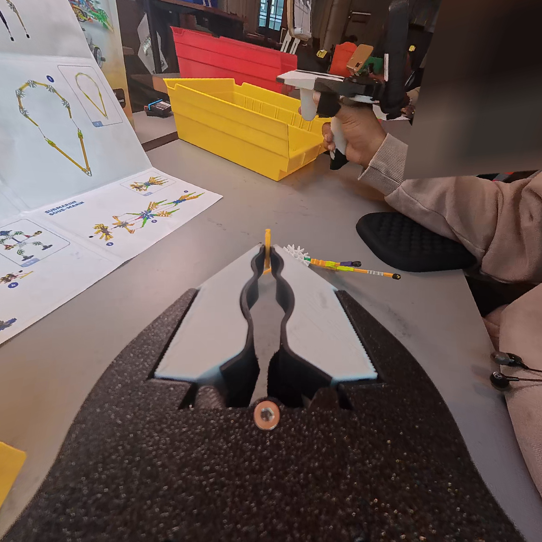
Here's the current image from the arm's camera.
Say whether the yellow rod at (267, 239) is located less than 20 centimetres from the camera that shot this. Yes
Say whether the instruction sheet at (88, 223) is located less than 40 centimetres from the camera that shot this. Yes
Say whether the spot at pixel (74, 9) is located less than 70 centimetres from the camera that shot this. Yes
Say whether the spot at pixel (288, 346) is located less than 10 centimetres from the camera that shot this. Yes
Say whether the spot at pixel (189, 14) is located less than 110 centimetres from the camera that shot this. No
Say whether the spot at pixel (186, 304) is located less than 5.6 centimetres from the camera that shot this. No
